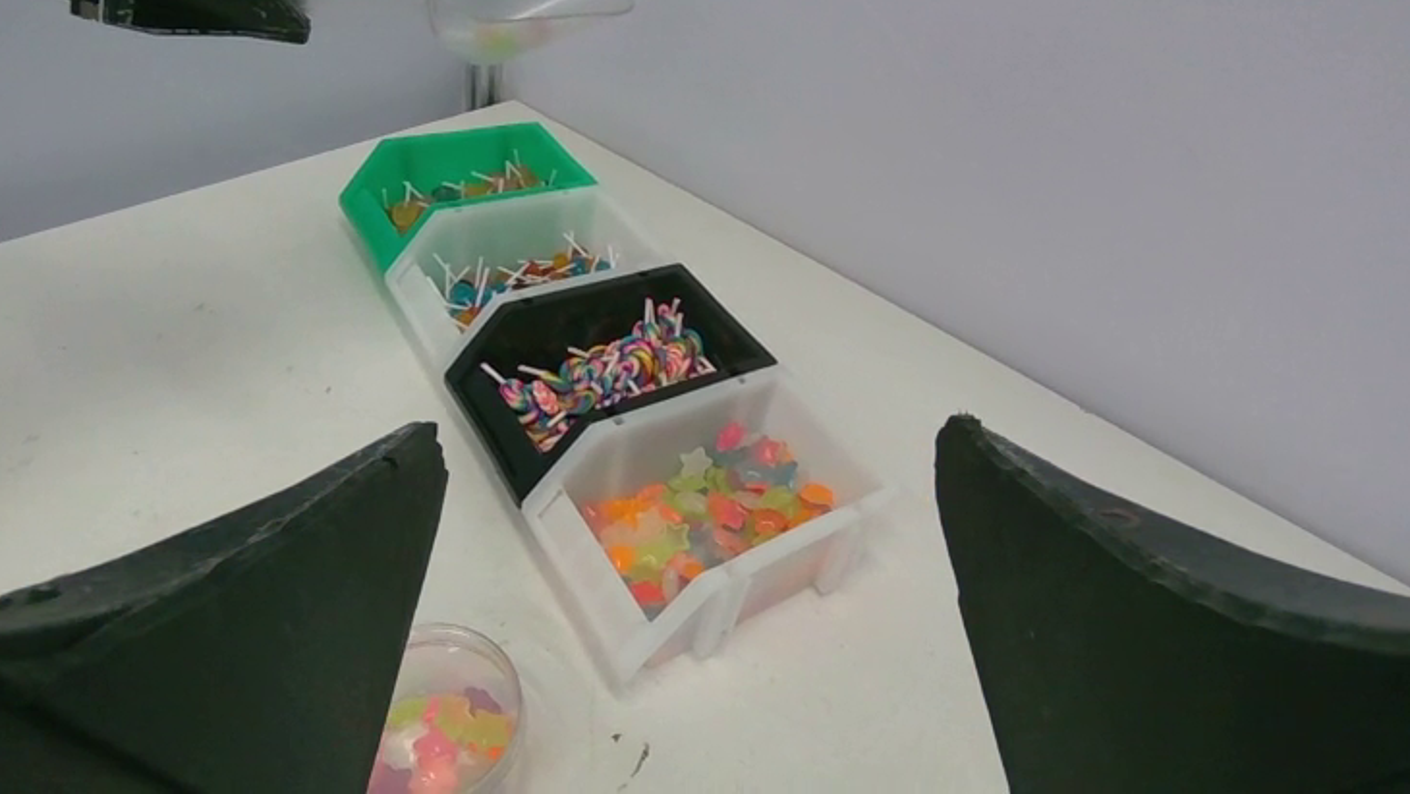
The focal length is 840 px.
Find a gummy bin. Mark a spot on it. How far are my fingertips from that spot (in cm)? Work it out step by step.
Where the fingertips would meet: pixel (687, 438), depth ≈ 14.9 cm
Gummy bin: pixel (628, 451), depth ≈ 49.1 cm
Forward = object depth − fingertip depth = 49.1 − 14.9 = 34.2 cm
Right of the fingertips ≈ -3.7 cm
Down from the fingertips ≈ 4.9 cm
Distance = √(forward² + right² + down²) = √(34.2² + (-3.7)² + 4.9²) = 34.7 cm
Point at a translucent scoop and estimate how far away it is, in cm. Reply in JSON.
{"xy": [503, 10], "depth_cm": 42.6}
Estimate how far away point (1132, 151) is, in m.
0.59
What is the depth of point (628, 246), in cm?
66.4
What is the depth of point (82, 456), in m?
0.49
